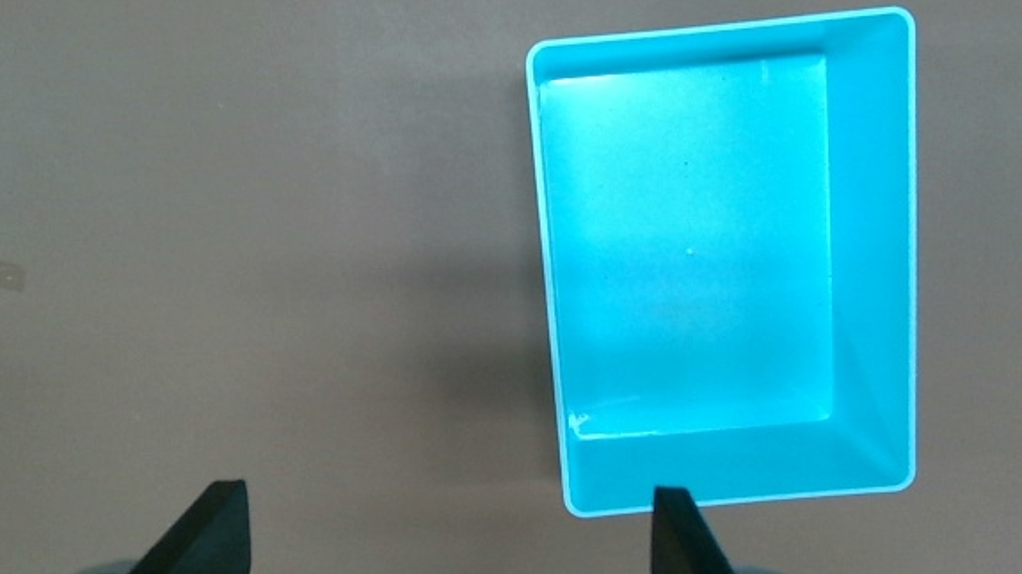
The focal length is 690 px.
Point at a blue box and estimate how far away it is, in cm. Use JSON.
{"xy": [724, 166], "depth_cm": 53.0}
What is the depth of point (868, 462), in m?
0.499
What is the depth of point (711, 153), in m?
0.529
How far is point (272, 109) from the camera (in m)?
0.530
